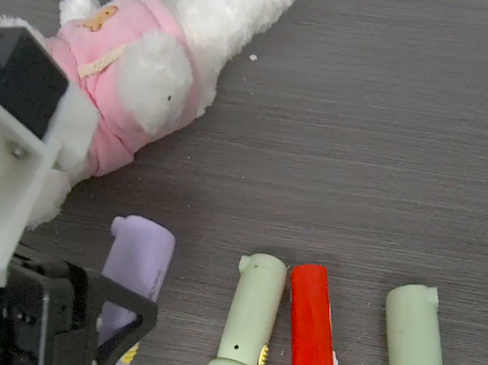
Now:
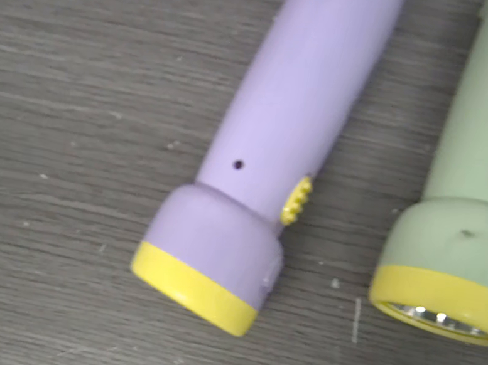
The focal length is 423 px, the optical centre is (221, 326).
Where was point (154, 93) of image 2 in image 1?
hidden
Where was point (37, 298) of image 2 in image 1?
out of view
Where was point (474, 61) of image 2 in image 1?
[229, 303]
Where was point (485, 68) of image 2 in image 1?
[231, 307]
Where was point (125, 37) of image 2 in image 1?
hidden
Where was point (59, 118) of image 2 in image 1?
hidden
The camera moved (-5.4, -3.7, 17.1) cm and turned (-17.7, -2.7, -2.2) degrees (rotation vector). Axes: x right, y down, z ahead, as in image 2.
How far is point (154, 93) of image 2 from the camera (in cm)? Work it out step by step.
Same point in image 1: hidden, so can't triangulate
Estimated depth ≈ 16.7 cm
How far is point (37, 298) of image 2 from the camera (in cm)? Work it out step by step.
Same point in image 1: out of view, so can't triangulate
Estimated depth ≈ 17.6 cm
